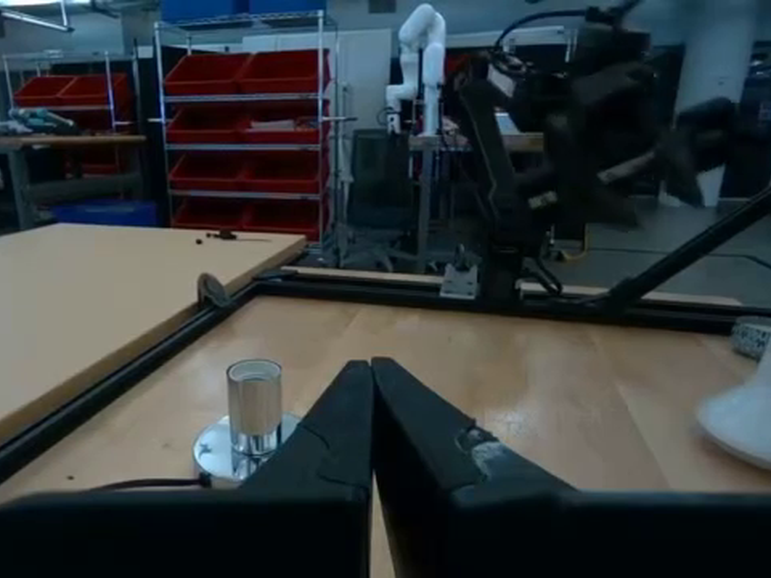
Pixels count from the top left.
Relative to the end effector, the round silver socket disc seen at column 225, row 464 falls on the left.
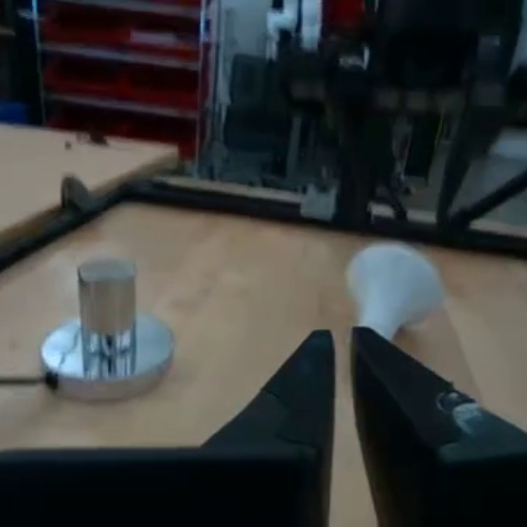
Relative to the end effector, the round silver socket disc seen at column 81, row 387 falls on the left.
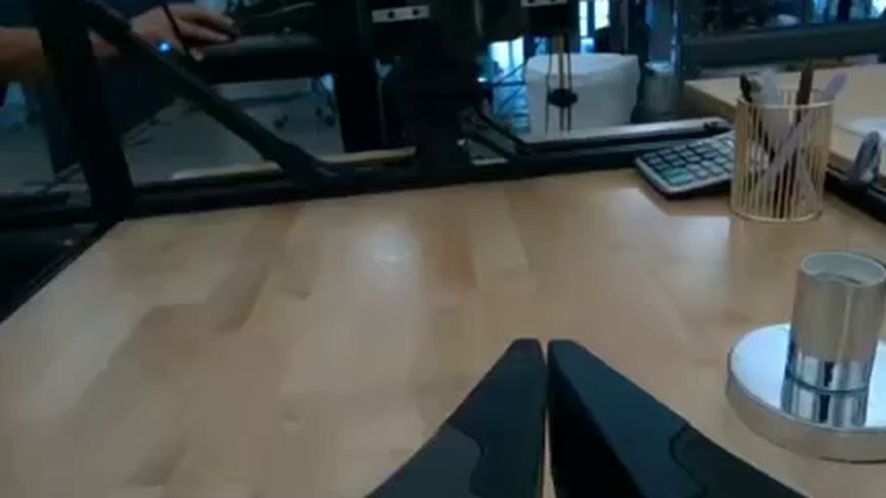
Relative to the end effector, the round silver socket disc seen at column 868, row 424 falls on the right.
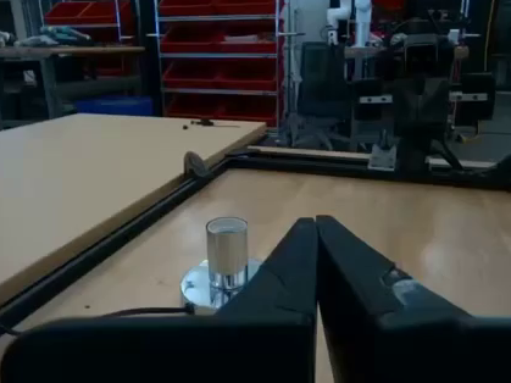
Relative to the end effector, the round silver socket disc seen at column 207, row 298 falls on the left.
